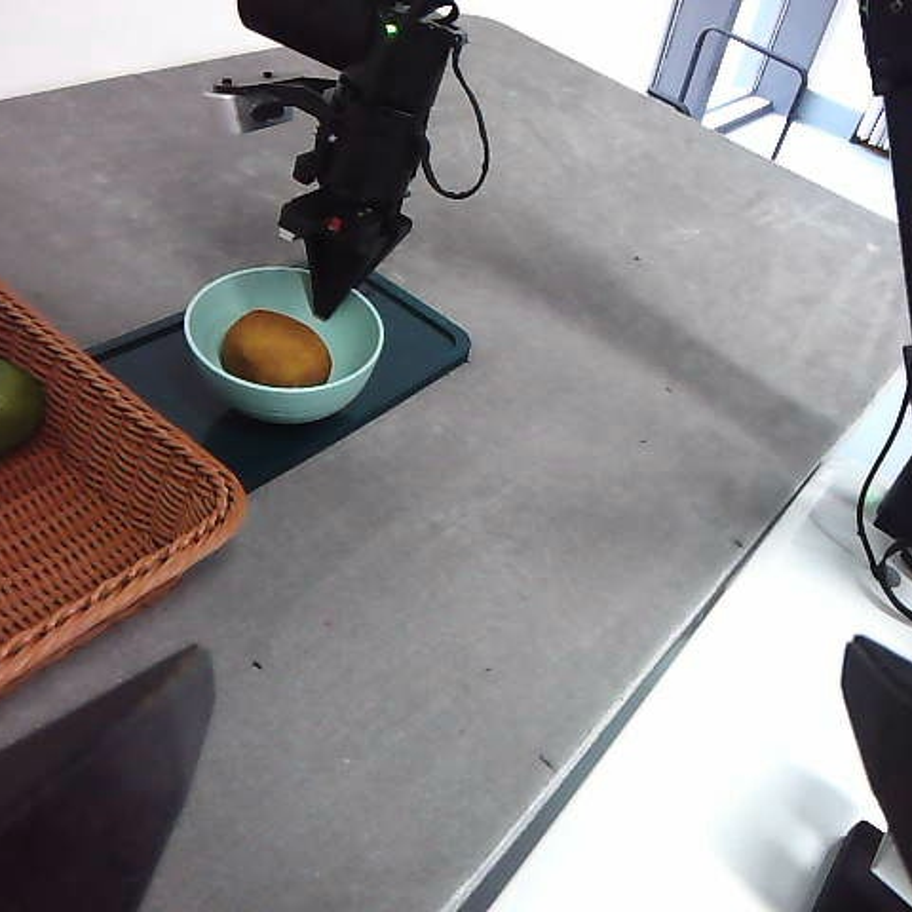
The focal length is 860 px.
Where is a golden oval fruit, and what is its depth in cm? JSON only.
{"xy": [276, 348], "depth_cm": 55.6}
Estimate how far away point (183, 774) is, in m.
0.114
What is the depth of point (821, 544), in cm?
60.1
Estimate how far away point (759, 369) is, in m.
0.749
